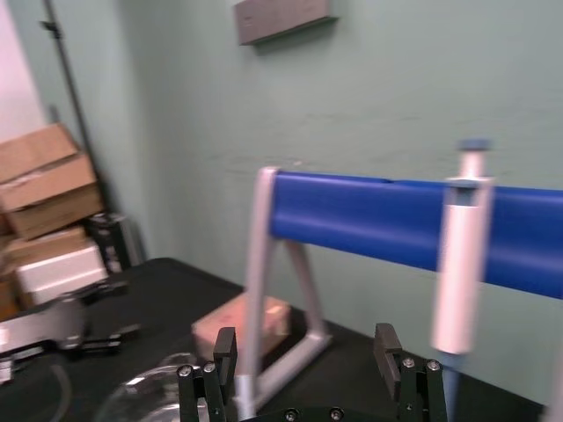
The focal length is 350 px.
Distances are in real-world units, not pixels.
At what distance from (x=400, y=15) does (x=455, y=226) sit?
0.513 m

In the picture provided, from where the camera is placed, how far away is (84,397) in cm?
45.2

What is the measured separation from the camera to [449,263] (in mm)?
230

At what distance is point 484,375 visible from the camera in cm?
68.5

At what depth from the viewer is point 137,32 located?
1.155 metres

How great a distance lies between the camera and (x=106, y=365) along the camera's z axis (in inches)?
20.01

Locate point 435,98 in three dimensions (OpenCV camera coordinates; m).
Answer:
(0.258, -0.205, 0.593)

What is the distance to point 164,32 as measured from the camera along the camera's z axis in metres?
1.057

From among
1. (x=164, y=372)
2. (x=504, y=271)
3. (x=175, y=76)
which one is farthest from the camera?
(x=175, y=76)

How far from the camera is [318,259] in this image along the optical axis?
90.2 centimetres

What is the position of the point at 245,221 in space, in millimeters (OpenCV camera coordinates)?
(-121, 14, 1071)

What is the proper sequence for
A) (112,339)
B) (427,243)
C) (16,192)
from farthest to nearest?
(16,192) > (112,339) > (427,243)

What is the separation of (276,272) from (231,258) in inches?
8.50

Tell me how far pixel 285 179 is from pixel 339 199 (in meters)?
0.068

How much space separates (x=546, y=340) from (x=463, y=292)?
516mm

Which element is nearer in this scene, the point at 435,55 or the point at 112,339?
the point at 112,339

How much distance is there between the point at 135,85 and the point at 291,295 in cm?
95.3

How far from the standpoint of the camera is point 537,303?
0.579 meters

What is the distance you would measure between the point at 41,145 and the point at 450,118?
169.1 centimetres

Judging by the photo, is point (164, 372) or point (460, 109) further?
point (460, 109)

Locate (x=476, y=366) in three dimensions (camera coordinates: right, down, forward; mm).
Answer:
(385, 302, 691)

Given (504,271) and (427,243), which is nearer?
(504,271)

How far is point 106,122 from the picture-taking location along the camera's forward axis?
1558mm
